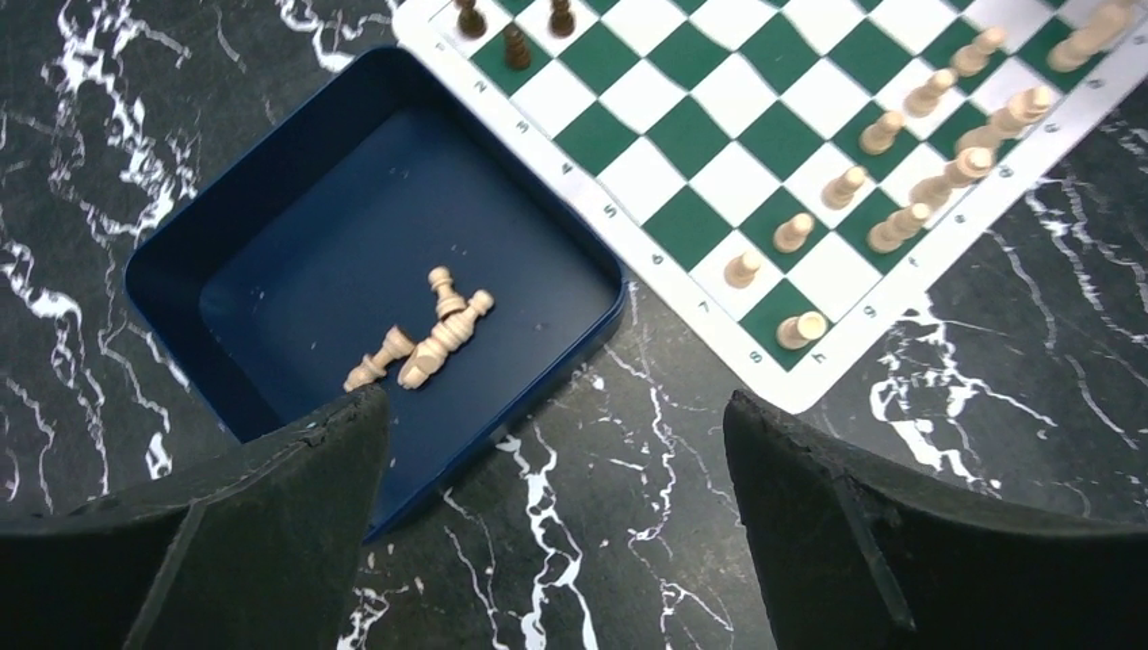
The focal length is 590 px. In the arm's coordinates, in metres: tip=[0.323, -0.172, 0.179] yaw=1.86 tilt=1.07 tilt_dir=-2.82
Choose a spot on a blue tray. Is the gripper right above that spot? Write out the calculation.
Blue tray: at (381, 190)
Spot straight below the gripper: (572, 424)
Offset right in the picture ~ -0.110 m
Offset up in the picture ~ 0.133 m
Picture right, in the arm's axes = (cos(yaw), sin(yaw)) = (cos(1.86), sin(1.86)) = (-0.285, 0.958)
Picture up, in the arm's axes = (-sin(yaw), cos(yaw)) = (-0.958, -0.285)
Move = offset right * picture right + offset up * picture up = -0.110 * (-0.285, 0.958) + 0.133 * (-0.958, -0.285) = (-0.096, -0.143) m
New position = tip + move = (0.323, -0.172) + (-0.096, -0.143) = (0.227, -0.315) m
Length of the move = sqrt((-0.096)**2 + (-0.143)**2) = 0.172 m
Lined up (within 0.02 m)? 0.172 >= 0.02, so no
